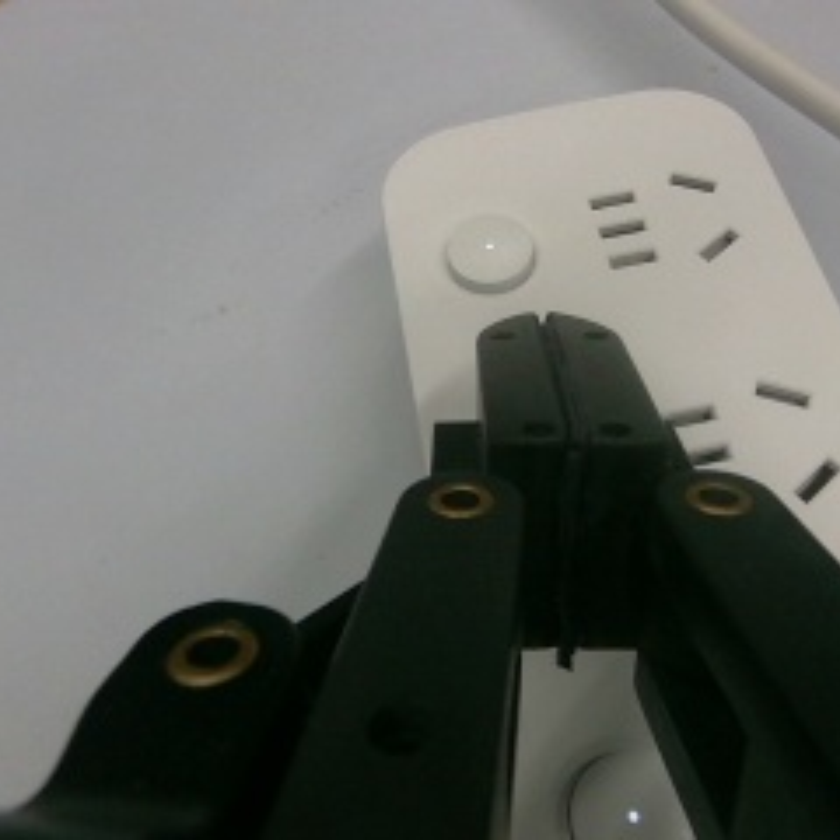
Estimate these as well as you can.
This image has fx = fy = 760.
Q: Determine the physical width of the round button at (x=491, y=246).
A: 1.5 cm
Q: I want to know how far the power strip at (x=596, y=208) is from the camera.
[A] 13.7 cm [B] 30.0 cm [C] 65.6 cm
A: [A] 13.7 cm
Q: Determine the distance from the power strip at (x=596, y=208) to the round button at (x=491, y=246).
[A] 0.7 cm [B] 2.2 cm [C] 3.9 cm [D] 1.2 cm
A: [B] 2.2 cm
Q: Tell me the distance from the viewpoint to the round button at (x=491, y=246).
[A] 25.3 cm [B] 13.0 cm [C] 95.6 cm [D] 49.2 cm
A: [B] 13.0 cm
